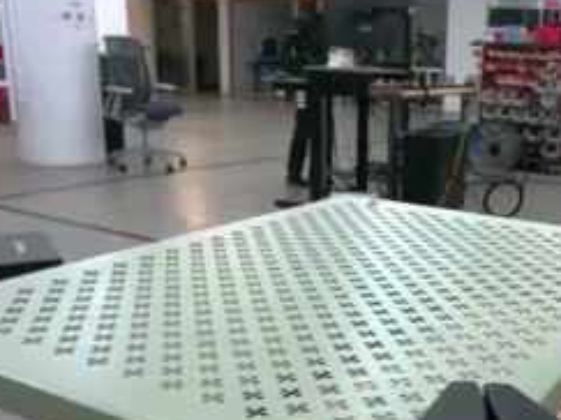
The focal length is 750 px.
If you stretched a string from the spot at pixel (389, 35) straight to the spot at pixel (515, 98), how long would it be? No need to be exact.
105 cm
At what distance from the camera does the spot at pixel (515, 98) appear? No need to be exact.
405 cm
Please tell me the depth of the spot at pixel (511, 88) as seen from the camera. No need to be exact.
405 cm
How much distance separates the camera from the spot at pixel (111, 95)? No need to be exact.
463 cm
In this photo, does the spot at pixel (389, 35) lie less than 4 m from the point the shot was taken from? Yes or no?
Yes
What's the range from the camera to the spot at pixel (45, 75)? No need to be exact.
452 cm
